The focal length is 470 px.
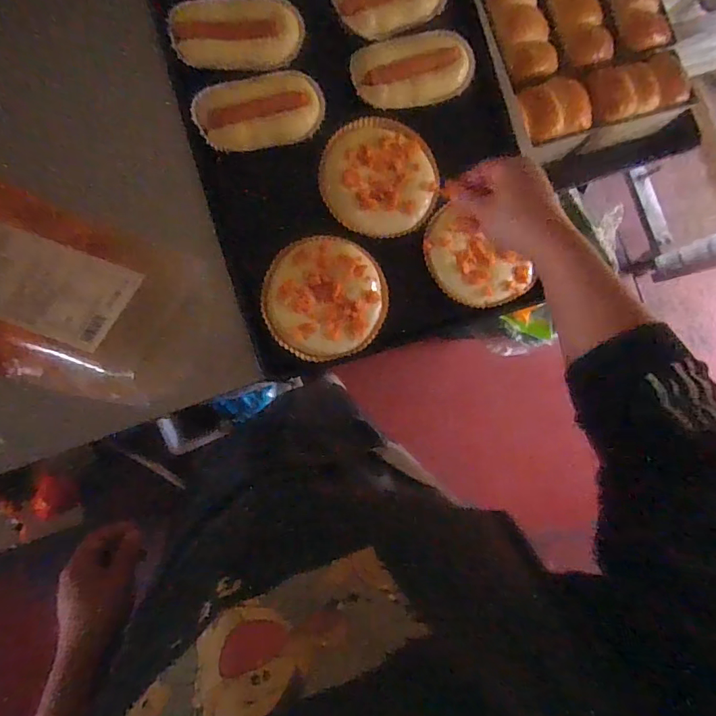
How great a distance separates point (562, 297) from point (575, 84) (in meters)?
0.636

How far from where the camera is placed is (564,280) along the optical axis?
1.447 ft

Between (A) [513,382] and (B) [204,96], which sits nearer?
(B) [204,96]

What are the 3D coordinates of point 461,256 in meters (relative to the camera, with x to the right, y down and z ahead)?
(0.132, -0.130, 0.598)

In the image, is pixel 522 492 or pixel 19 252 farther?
pixel 522 492

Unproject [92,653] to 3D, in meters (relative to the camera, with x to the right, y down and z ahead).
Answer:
(-0.250, 0.278, 0.445)

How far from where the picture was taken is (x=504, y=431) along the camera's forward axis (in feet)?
3.996

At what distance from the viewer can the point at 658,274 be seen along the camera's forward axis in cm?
153.5

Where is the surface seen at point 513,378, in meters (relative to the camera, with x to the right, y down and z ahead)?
(0.384, 0.048, 1.169)

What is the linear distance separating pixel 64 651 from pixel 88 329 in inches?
11.85

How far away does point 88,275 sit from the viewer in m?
0.471

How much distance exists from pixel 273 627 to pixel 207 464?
13.71 inches

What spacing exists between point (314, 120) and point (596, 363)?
433 millimetres

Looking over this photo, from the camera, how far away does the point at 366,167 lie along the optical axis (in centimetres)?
58.3

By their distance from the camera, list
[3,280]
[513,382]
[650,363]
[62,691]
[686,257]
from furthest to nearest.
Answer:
[686,257]
[513,382]
[3,280]
[62,691]
[650,363]

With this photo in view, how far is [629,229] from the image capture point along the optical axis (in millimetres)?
1639

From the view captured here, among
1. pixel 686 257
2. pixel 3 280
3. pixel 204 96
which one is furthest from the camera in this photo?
pixel 686 257

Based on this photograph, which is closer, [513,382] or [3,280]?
[3,280]

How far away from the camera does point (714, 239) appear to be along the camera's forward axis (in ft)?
4.379

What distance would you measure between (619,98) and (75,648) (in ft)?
3.741

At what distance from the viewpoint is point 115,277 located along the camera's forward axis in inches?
18.48

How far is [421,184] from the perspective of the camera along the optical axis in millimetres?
594

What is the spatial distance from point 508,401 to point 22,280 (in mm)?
1038
